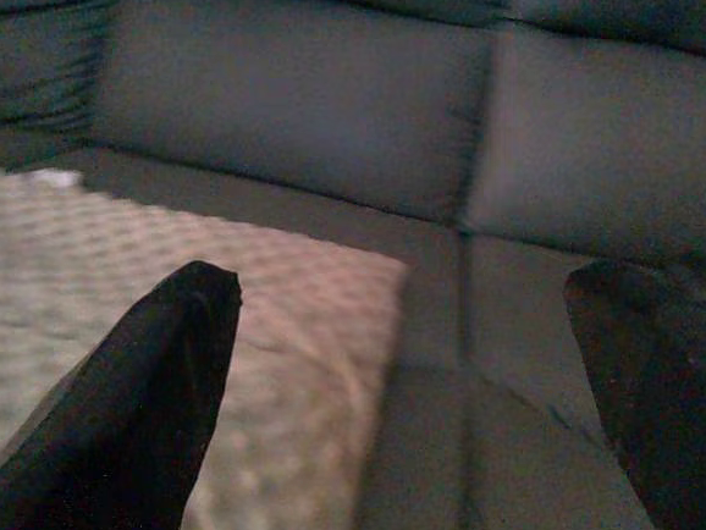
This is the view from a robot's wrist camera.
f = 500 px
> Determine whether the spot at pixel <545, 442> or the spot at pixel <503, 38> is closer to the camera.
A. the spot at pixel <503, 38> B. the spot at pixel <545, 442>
B
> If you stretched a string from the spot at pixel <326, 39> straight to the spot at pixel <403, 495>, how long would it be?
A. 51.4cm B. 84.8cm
A
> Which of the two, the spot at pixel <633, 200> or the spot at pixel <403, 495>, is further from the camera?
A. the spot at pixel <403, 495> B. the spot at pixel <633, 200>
B
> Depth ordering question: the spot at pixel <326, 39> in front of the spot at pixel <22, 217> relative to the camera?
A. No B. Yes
A
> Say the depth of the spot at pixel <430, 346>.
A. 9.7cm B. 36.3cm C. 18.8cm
B
